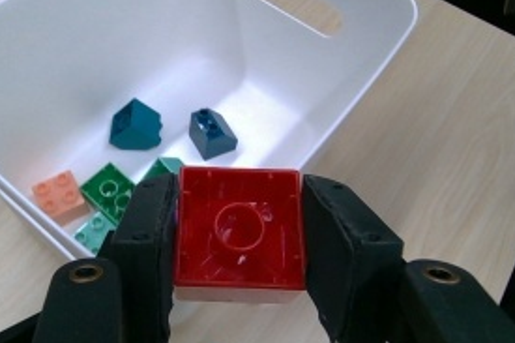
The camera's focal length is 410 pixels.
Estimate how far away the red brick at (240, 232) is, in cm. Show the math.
Physical size ≈ 2.8 cm
Edge pixels: (239, 288), (242, 170)
Apparent size = sqrt((242 - 239)^2 + (288 - 170)^2) = 118 px
Depth = focal length * physical size / apparent size = 410 * 2.8 / 118 = 9.7 cm
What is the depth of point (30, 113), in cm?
28.1
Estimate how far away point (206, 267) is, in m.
0.09
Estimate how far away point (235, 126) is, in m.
0.37
